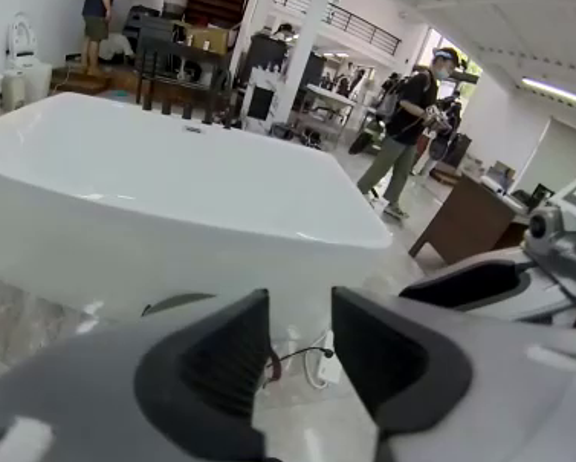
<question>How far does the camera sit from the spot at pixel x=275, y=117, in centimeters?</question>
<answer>311.9 cm.</answer>
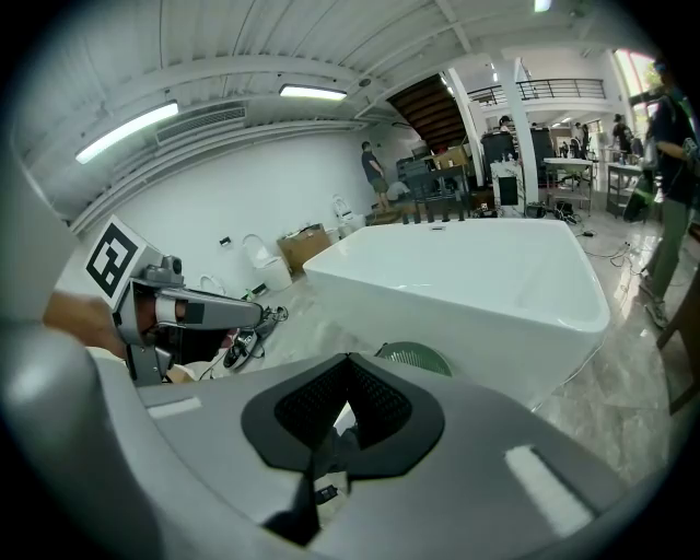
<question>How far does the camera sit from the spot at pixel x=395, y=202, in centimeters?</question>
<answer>382.6 cm.</answer>
